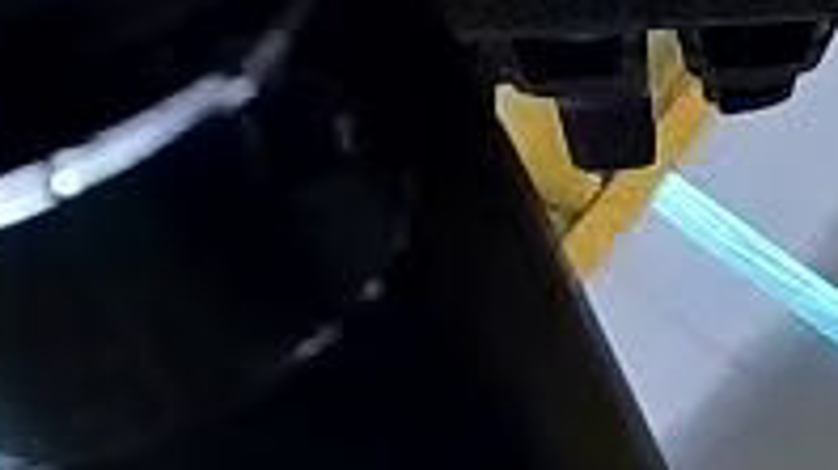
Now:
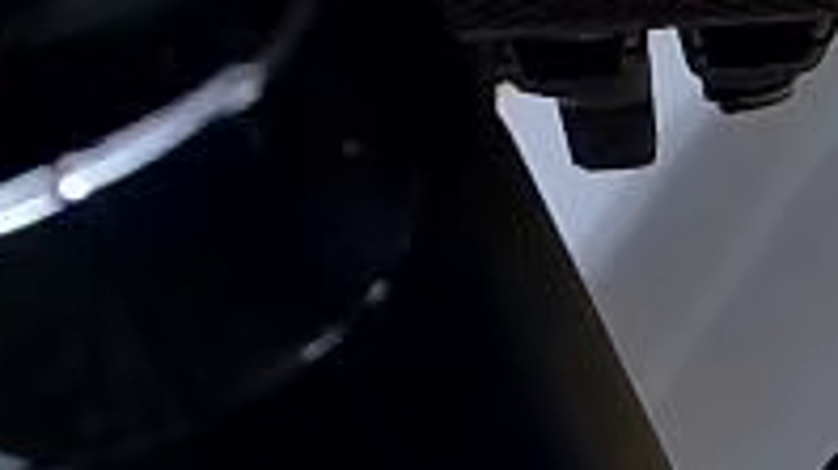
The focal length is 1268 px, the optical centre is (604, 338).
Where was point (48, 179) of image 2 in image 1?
on the gripper
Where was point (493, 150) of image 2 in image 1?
on the gripper
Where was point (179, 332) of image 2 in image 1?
on the gripper
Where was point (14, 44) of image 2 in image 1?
on the gripper
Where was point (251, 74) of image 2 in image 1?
on the gripper
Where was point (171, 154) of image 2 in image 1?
on the gripper
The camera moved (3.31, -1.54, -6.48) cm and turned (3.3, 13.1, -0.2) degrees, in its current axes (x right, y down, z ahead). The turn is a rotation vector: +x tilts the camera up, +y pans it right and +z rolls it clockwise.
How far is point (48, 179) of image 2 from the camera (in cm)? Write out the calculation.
In image 1: it moves with the camera, so can't triangulate
Depth by eye ≈ 5.2 cm
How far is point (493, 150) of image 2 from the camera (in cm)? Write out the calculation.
In image 1: it moves with the camera, so can't triangulate
Depth by eye ≈ 5.9 cm
